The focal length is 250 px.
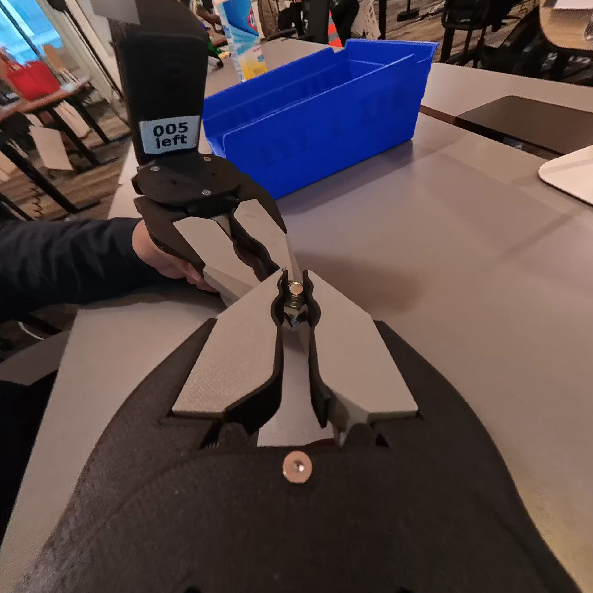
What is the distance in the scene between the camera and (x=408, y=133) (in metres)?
0.37

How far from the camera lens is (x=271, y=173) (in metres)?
0.33

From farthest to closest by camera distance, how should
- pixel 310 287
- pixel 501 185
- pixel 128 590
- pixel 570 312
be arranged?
pixel 501 185
pixel 570 312
pixel 310 287
pixel 128 590

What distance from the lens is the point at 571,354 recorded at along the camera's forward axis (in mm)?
165

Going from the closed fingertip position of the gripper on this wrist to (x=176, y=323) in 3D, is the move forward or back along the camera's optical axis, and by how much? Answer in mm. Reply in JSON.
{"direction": "forward", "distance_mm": 110}

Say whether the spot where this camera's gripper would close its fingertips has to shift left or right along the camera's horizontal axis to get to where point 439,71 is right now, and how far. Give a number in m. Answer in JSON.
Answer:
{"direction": "right", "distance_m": 0.300}

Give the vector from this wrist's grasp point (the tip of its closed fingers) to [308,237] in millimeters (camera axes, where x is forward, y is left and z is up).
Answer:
(145, -15, 56)

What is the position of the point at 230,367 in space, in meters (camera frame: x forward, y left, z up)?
(0.076, 0.020, -0.022)

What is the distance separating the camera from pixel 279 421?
181 mm

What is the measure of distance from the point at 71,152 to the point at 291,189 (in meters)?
4.92

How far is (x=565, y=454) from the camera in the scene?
0.450ft

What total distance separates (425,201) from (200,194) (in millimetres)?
248

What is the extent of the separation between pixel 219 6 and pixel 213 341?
0.89m

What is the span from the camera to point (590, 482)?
0.13m

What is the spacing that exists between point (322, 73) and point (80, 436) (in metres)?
0.60

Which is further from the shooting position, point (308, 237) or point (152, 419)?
point (308, 237)

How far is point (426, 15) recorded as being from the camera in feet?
13.14

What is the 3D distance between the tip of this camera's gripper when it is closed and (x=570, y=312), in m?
0.20

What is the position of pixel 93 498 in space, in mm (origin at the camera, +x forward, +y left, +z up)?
(48, 40, -39)

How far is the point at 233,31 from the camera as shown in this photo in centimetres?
62.5

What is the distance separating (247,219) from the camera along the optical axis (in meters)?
0.18

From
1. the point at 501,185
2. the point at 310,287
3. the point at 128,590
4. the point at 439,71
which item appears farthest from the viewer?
the point at 439,71

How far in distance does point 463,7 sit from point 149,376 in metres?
3.17

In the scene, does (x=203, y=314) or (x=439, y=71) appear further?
(x=439, y=71)

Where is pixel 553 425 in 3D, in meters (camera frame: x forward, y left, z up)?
(0.146, -0.150, -0.075)

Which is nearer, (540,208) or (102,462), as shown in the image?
(102,462)

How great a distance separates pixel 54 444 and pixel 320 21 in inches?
96.55
